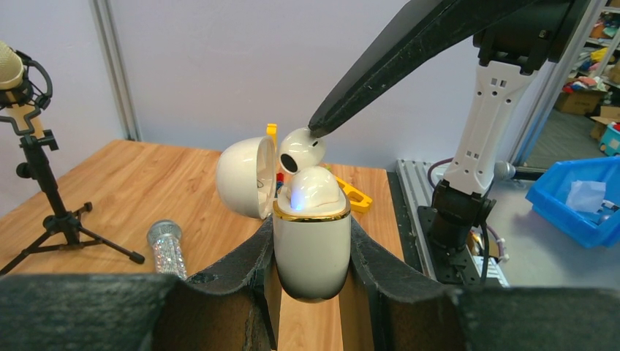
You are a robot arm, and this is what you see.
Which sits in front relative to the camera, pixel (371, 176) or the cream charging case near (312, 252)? cream charging case near (312, 252)
